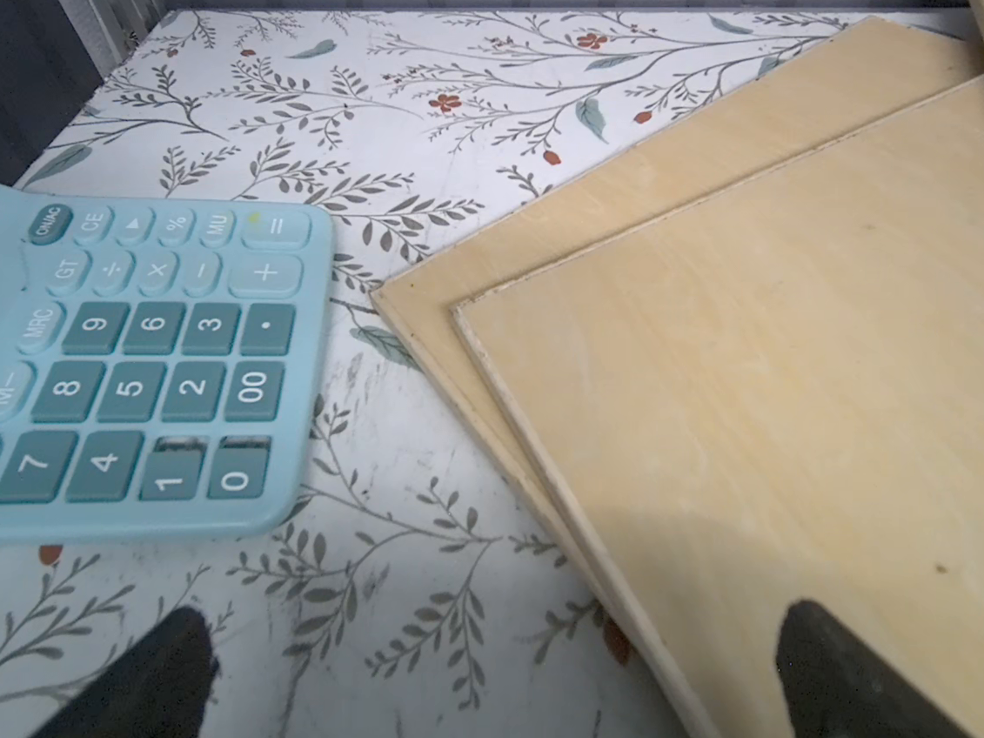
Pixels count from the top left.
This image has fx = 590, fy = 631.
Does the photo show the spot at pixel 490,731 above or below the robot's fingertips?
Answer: below
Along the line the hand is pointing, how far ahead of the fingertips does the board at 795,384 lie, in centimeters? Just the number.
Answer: 6.3
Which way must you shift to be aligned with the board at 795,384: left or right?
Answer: right
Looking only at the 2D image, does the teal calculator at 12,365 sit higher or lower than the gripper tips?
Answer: higher
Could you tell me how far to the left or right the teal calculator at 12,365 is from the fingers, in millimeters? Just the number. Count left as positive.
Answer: 143
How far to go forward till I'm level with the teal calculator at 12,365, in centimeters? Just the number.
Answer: 8.6
